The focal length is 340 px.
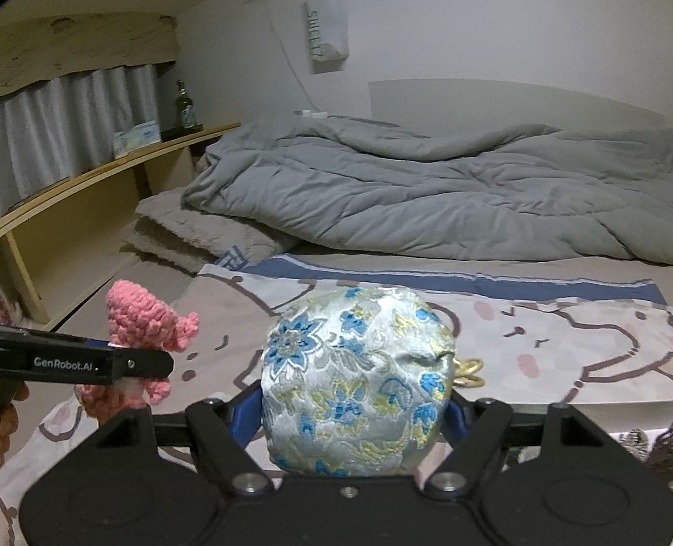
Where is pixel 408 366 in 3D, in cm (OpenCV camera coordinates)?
(2.3, 2.9, 10.2)

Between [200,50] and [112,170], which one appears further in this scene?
[200,50]

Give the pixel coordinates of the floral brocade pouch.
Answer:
[356,385]

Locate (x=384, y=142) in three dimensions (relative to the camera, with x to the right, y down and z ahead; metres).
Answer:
(0.141, -0.400, 0.974)

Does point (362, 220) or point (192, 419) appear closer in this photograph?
point (192, 419)

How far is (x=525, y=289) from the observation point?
54.8cm

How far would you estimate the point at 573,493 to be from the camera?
0.040m

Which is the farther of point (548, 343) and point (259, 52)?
point (259, 52)

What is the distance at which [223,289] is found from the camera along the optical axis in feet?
2.107

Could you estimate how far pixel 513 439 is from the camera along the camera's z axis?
0.077 metres

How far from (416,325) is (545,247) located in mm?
689

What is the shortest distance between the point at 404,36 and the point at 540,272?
3.093 feet

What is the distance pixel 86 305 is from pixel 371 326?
2.891 feet

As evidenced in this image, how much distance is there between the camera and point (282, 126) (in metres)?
0.995

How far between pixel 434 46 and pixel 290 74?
55.7 cm

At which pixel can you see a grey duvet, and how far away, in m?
[435, 191], 0.790 m

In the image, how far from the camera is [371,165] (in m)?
0.895

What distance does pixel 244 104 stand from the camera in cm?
128.3

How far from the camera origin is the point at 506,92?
94.2cm
